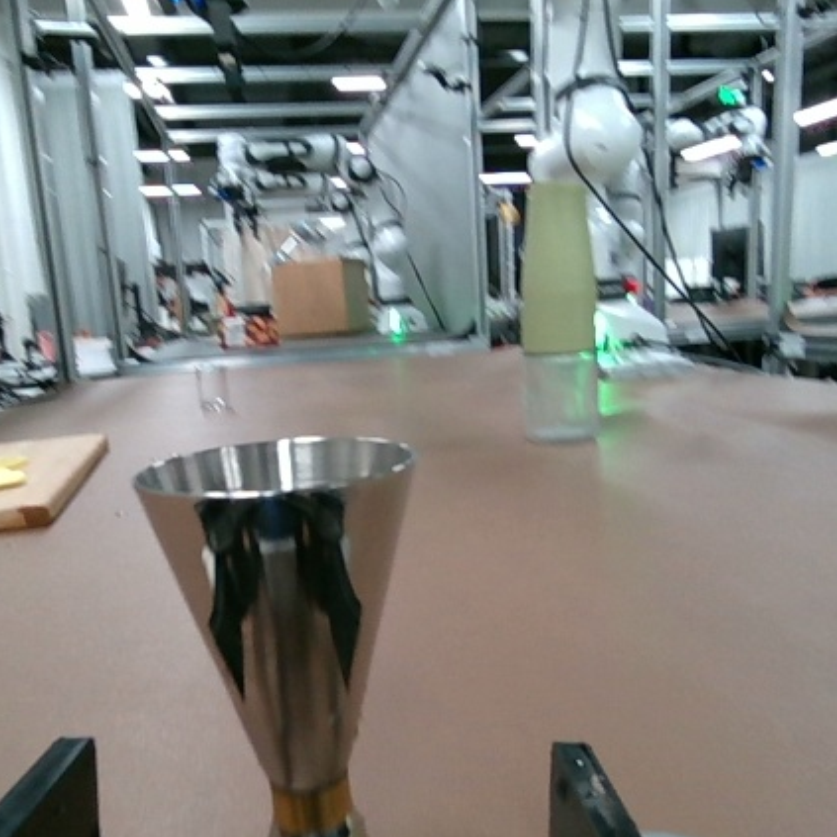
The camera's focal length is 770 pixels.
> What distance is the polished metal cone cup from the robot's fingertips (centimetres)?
About 7.1 cm.
